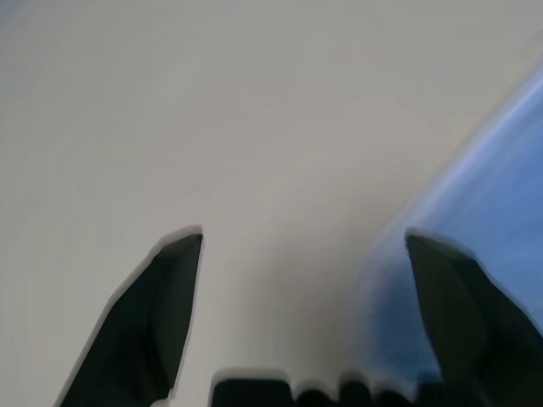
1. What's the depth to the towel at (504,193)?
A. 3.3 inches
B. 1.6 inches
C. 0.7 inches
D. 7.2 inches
D. 7.2 inches
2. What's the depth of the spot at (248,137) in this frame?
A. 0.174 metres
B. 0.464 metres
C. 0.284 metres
C. 0.284 metres
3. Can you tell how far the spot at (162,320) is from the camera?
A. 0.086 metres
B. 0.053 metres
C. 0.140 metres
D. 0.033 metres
A. 0.086 metres
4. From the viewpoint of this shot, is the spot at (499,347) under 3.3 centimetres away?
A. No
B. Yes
A. No
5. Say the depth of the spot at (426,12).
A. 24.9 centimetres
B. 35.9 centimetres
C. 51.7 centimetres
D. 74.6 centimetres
A. 24.9 centimetres
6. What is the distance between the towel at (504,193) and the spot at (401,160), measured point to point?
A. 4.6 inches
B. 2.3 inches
B. 2.3 inches
